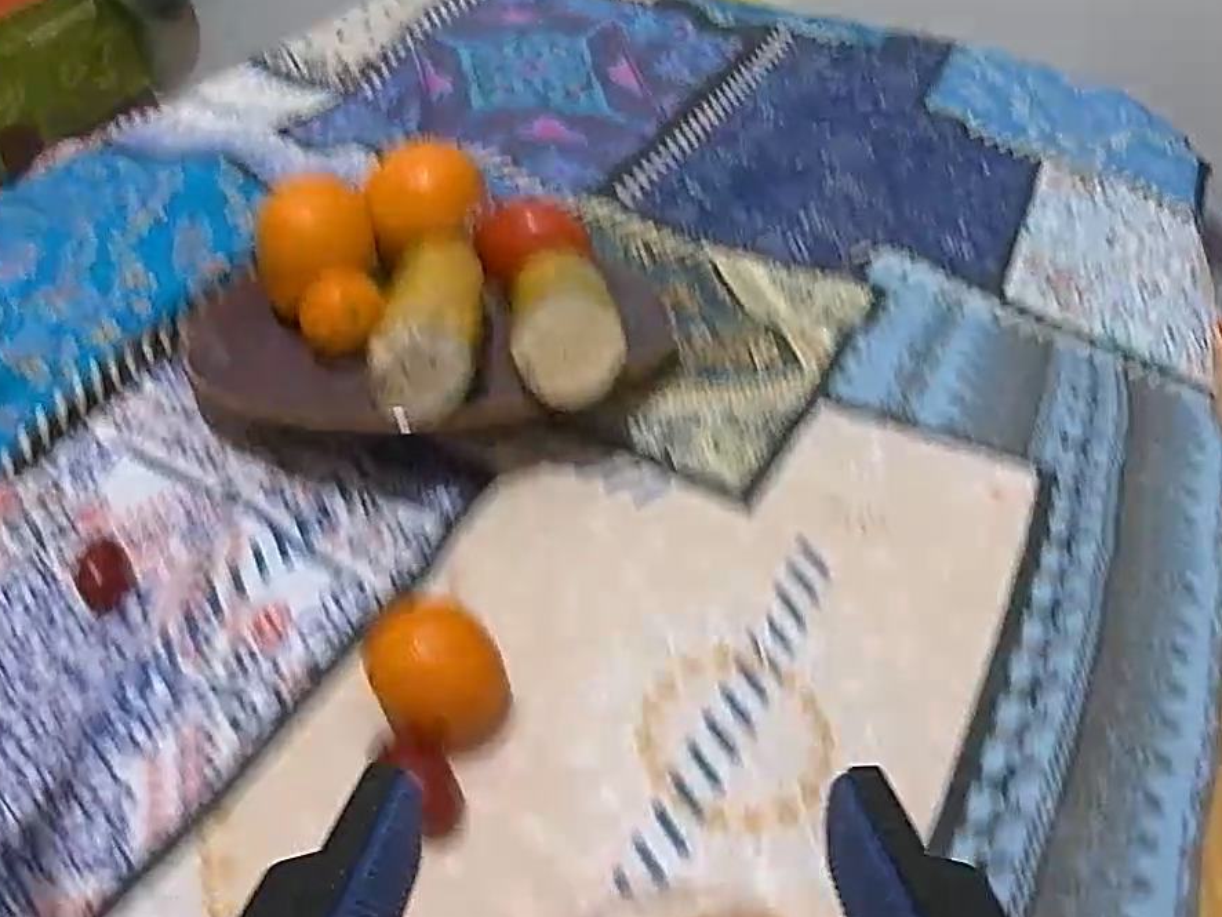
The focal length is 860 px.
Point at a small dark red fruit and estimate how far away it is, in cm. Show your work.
Location: (454, 800)
Opposite edges: (398, 737), (456, 826)
Apparent span = √((456 - 398)² + (826 - 737)²) = 106 px
Actual span ≈ 2.6 cm
Depth = focal length · actual span / apparent span = 860 · 2.6 / 106 = 21.1 cm
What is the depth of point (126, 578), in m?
0.24
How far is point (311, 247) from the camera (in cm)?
30.3
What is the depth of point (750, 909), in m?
0.20
